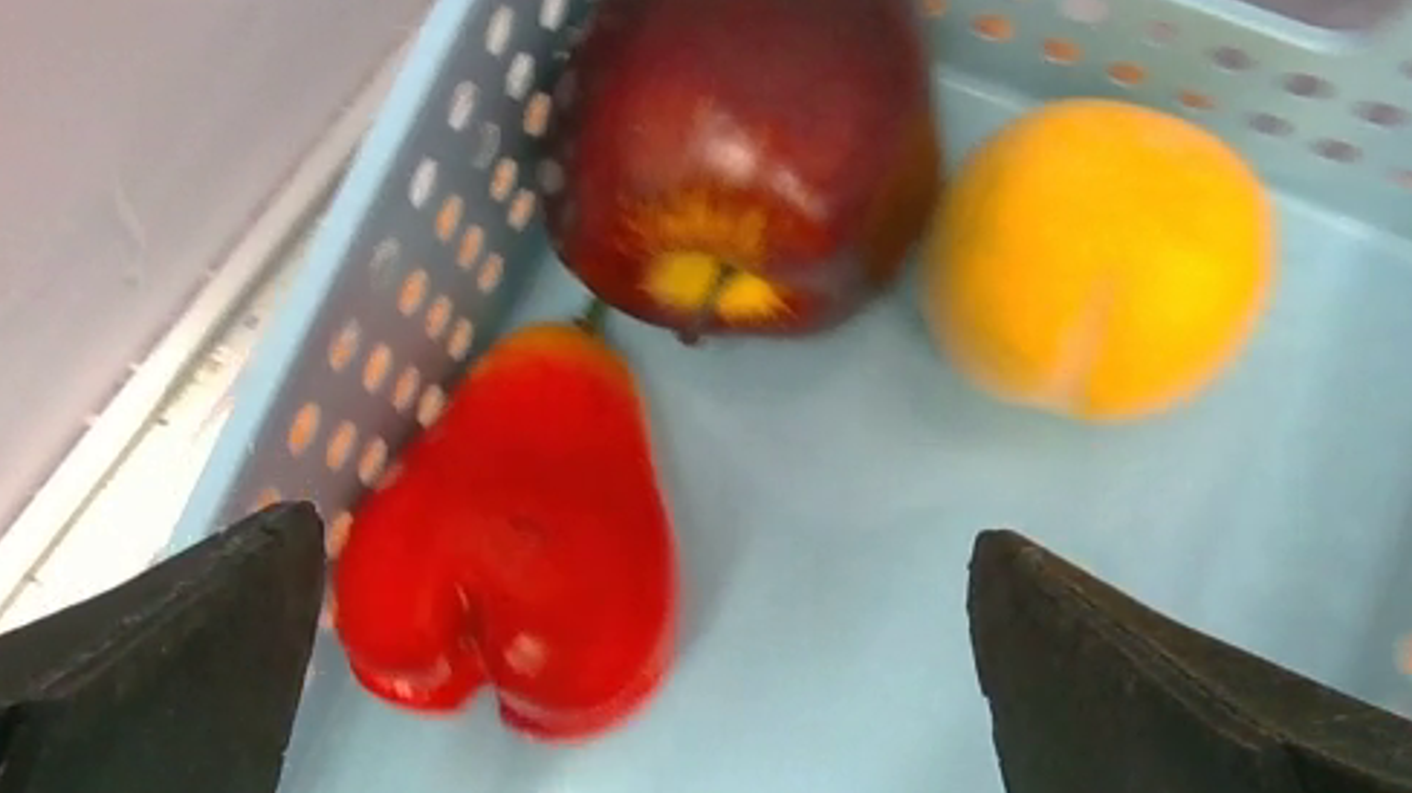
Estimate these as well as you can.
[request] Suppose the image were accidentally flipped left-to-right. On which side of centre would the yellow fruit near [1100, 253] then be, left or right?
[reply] left
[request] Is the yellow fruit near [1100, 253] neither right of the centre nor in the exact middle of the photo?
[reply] no
